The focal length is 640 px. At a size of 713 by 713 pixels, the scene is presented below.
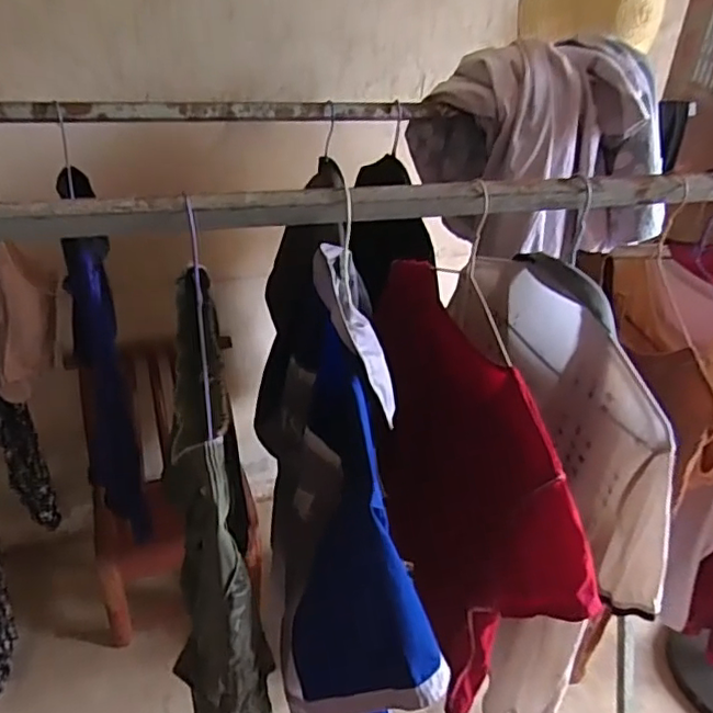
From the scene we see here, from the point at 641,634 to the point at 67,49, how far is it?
194.4 centimetres

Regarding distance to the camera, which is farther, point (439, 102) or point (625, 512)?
point (439, 102)

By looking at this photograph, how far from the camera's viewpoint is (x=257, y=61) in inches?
58.30

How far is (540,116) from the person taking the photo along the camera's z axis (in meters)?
1.108

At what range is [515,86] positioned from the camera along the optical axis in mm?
1118

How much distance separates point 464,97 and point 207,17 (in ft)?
2.022

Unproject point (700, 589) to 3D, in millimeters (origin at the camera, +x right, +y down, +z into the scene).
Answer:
(517, 350, 960)

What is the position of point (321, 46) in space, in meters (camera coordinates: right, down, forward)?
(-0.081, -0.728, 1.501)

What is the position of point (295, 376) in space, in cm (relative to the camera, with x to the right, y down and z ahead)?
(-8.2, 2.7, 85.6)

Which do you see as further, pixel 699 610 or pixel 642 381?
pixel 699 610

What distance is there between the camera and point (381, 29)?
1.517 m

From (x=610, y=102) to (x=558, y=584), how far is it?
87.8 centimetres

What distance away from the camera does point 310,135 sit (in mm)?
1308

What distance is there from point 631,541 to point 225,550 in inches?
17.23

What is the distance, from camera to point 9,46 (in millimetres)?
1208

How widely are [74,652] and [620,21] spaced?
82.36 inches

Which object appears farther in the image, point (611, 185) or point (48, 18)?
point (48, 18)

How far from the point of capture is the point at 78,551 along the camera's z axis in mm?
1768

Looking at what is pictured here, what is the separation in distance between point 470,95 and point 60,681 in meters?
1.606

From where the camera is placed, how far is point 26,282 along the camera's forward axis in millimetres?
1037

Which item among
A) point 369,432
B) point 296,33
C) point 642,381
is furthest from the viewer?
point 296,33

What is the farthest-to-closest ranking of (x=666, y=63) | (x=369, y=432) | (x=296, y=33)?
(x=666, y=63) > (x=296, y=33) > (x=369, y=432)

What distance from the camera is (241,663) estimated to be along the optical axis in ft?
1.976
